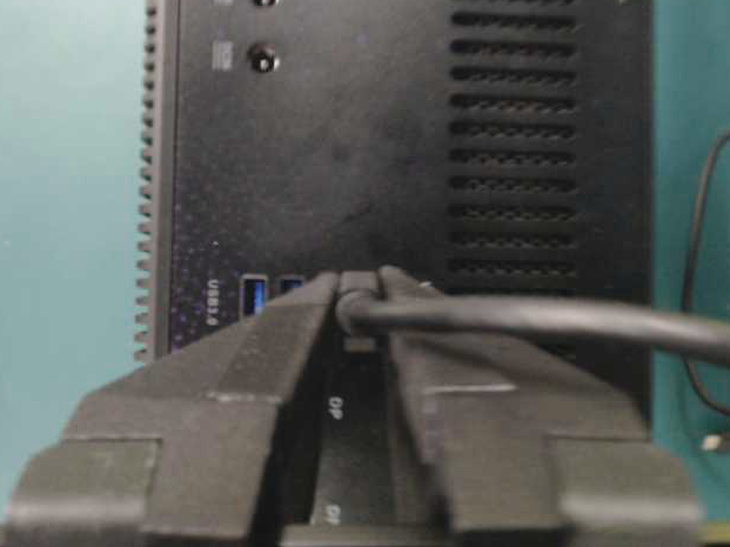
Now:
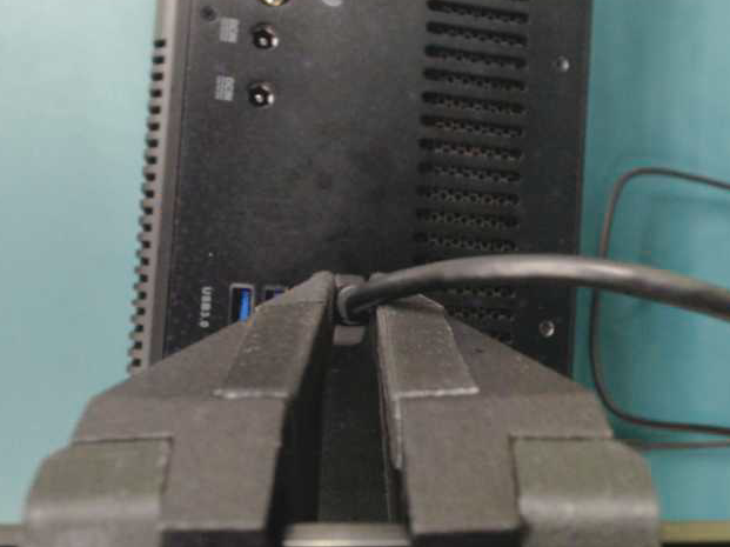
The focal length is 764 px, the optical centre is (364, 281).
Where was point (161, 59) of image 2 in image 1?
[153, 28]
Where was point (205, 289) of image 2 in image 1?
[211, 283]
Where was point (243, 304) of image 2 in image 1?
[257, 296]
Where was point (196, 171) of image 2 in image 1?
[196, 150]
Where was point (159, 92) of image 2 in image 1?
[152, 65]
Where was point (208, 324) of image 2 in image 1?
[217, 320]
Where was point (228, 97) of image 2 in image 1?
[227, 65]
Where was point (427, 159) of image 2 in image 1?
[461, 119]
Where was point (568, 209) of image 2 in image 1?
[639, 167]
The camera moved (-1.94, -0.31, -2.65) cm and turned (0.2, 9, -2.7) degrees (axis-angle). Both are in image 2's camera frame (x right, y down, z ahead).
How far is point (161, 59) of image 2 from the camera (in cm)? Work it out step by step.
Same point in image 1: (153, 28)
Lens distortion: small
Without the rotation = (153, 28) rotated by (-0.2, -9, 2.7) degrees = (30, 3)
Disparity in x = 30 - 161 = -131 px
Pixels from centre = 30 - 364 = -334 px
Depth = (focal length · move right - pixels from centre · move ahead) / disparity = (764 · (-1.94) - (-334) · (-2.65)) / (-131) = (-1482.16 - 885.1) / (-131) = -2367.26 / (-131) = 18.1 cm
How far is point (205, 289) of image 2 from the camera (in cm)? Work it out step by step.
Same point in image 1: (211, 283)
Lens distortion: small
Without the rotation = (211, 283) rotated by (-0.2, -9, 2.7) degrees = (81, 275)
Disparity in x = 81 - 205 = -124 px
Pixels from centre = 81 - 364 = -283 px
Depth = (focal length · move right - pixels from centre · move ahead) / disparity = (764 · (-1.94) - (-283) · (-2.65)) / (-124) = (-1482.16 - 749.95) / (-124) = -2232.11 / (-124) = 18.0 cm
